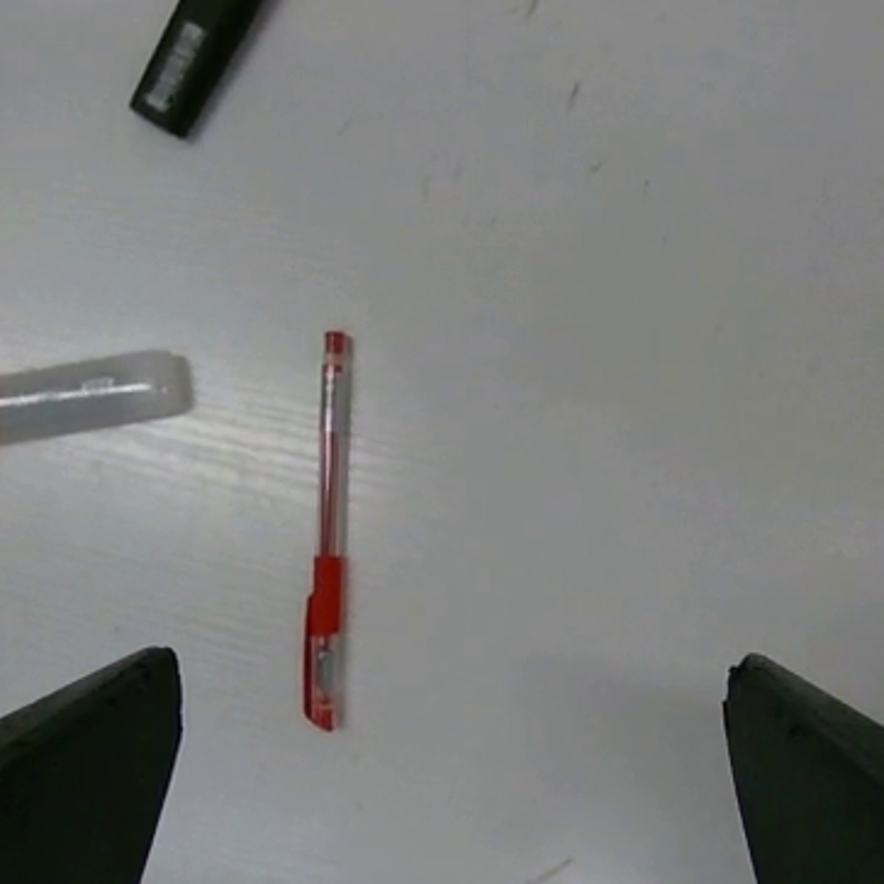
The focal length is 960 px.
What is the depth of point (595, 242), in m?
0.356
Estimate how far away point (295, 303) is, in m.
0.362
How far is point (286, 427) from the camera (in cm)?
36.3
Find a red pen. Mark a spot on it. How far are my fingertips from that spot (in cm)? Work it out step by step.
Where the fingertips would meet: at (448, 673), depth ≈ 14.9 cm
Red pen: at (332, 534), depth ≈ 36.0 cm
Ahead = object depth - fingertip depth = 36.0 - 14.9 = 21.1 cm
Right of the fingertips ≈ -5.2 cm
Down from the fingertips ≈ -2.5 cm
Total distance = sqrt(ahead^2 + right^2 + down^2) = sqrt(21.1^2 + (-5.2)^2 + (-2.5)^2) = 21.9 cm
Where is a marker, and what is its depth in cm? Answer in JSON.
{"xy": [28, 405], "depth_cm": 36.4}
